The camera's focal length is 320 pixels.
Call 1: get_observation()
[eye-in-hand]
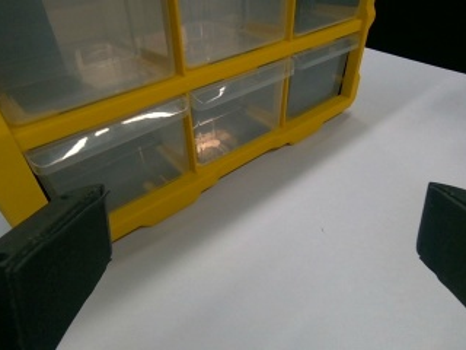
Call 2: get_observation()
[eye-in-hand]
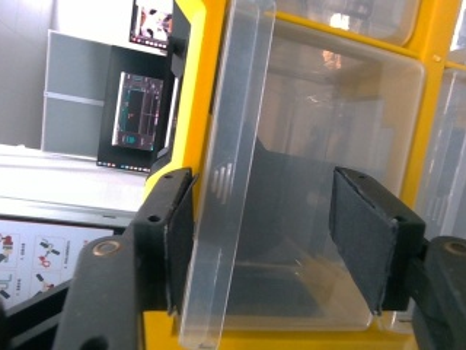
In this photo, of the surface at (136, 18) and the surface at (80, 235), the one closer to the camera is the surface at (80, 235).
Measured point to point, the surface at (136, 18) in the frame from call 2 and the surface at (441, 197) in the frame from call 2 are 179.9 cm apart.
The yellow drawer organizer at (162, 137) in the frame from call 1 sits 25.9 cm from the camera.
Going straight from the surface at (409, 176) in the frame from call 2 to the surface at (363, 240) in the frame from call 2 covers 6.7 cm.
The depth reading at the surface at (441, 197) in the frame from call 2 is 13.3 cm.
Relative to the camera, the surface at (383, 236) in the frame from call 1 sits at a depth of 27.0 cm.
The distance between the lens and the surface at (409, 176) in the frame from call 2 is 13.3 cm.
